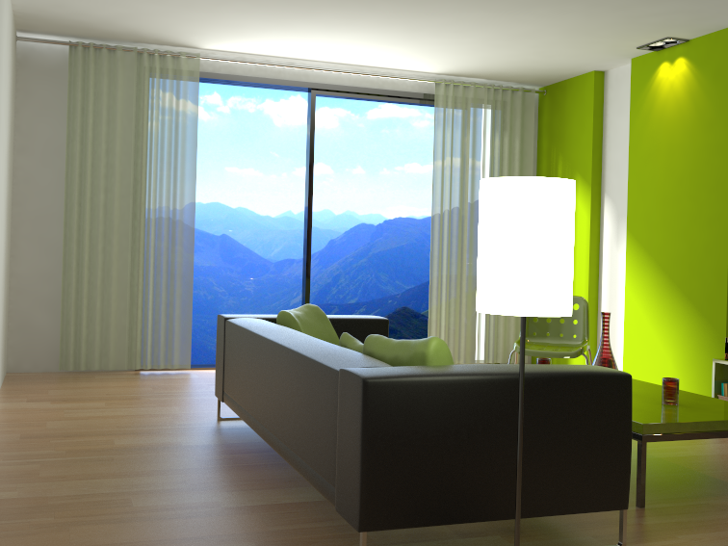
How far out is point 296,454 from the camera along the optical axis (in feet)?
11.1

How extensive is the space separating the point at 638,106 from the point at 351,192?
24.3 feet

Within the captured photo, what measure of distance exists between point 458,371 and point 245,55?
4939mm

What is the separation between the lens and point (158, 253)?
687 cm

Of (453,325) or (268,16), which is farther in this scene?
(453,325)

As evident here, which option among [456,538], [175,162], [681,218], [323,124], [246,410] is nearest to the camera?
[456,538]

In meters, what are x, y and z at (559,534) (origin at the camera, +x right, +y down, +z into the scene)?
(0.72, 0.96, 3.17)

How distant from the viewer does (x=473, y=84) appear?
25.4 feet

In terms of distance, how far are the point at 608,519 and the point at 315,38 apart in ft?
14.2

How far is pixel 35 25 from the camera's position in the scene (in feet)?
20.6

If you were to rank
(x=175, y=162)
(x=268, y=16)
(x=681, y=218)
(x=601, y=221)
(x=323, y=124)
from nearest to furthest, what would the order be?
1. (x=268, y=16)
2. (x=681, y=218)
3. (x=175, y=162)
4. (x=601, y=221)
5. (x=323, y=124)

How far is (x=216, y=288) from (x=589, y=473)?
10.9 meters

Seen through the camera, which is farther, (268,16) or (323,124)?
(323,124)

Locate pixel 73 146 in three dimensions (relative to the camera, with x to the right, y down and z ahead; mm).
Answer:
(-2267, -985, 6612)

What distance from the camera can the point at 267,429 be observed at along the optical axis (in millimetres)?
3857

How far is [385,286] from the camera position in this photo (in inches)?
543

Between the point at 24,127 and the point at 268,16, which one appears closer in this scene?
the point at 268,16

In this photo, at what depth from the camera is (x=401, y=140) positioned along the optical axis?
1373cm

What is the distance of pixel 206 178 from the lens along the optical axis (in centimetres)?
1326

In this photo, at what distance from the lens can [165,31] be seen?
20.8 feet

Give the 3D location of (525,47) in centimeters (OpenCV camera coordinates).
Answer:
(125, -174, 657)

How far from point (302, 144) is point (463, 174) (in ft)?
20.6

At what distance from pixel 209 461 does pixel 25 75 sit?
13.1 ft
